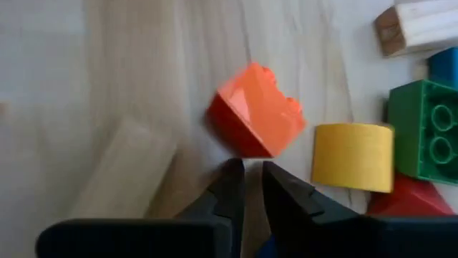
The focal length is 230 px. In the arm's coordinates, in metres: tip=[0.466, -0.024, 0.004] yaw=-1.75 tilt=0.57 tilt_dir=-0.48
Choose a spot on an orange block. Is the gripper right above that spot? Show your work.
Orange block: pixel (256, 117)
Going straight down, the gripper lands at: (252, 169)
Error right in the image: about -0.007 m
Error up in the image: about 0.018 m
Image right, in the arm's axes = (cos(yaw), sin(yaw)) = (cos(-1.75), sin(-1.75)) = (-0.178, -0.984)
Image up, in the arm's axes = (-sin(yaw), cos(yaw)) = (0.984, -0.178)
Move = error right * image right + error up * image up = -0.007 * (-0.178, -0.984) + 0.018 * (0.984, -0.178) = (0.019, 0.004) m
New position = tip + move = (0.466, -0.024) + (0.019, 0.004) = (0.485, -0.020) m
Distance to move = sqrt(0.019^2 + 0.004^2) = 0.019 m
Lined up (within 0.02 m)? 0.019 < 0.02, so yes
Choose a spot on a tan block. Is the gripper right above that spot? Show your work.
Tan block: pixel (122, 178)
Going straight down, the gripper lands at: (252, 169)
Error right in the image: about -0.059 m
Error up in the image: about -0.004 m
Image right, in the arm's axes = (cos(yaw), sin(yaw)) = (cos(-1.75), sin(-1.75)) = (-0.178, -0.984)
Image up, in the arm's axes = (-sin(yaw), cos(yaw)) = (0.984, -0.178)
Move = error right * image right + error up * image up = -0.059 * (-0.178, -0.984) + (-0.004) * (0.984, -0.178) = (0.007, 0.059) m
New position = tip + move = (0.466, -0.024) + (0.007, 0.059) = (0.473, 0.035) m
Distance to move = sqrt(0.007^2 + 0.059^2) = 0.059 m
Lined up (within 0.02 m)? 0.059 >= 0.02, so no
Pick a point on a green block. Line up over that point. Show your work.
Green block: pixel (426, 129)
Going straight down, the gripper lands at: (252, 169)
Error right in the image: about 0.085 m
Error up in the image: about 0.019 m
Image right, in the arm's axes = (cos(yaw), sin(yaw)) = (cos(-1.75), sin(-1.75)) = (-0.178, -0.984)
Image up, in the arm's axes = (-sin(yaw), cos(yaw)) = (0.984, -0.178)
Move = error right * image right + error up * image up = 0.085 * (-0.178, -0.984) + 0.019 * (0.984, -0.178) = (0.004, -0.087) m
New position = tip + move = (0.466, -0.024) + (0.004, -0.087) = (0.470, -0.111) m
Distance to move = sqrt(0.004^2 + (-0.087)^2) = 0.087 m
Lined up to begin with (within 0.02 m)? 0.087 >= 0.02, so no
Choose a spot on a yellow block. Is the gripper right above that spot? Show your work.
Yellow block: pixel (353, 156)
Going straight down, the gripper lands at: (252, 169)
Error right in the image: about 0.042 m
Error up in the image: about 0.006 m
Image right, in the arm's axes = (cos(yaw), sin(yaw)) = (cos(-1.75), sin(-1.75)) = (-0.178, -0.984)
Image up, in the arm's axes = (-sin(yaw), cos(yaw)) = (0.984, -0.178)
Move = error right * image right + error up * image up = 0.042 * (-0.178, -0.984) + 0.006 * (0.984, -0.178) = (-0.002, -0.042) m
New position = tip + move = (0.466, -0.024) + (-0.002, -0.042) = (0.464, -0.066) m
Distance to move = sqrt((-0.002)^2 + (-0.042)^2) = 0.042 m
Lined up (within 0.02 m)? 0.042 >= 0.02, so no
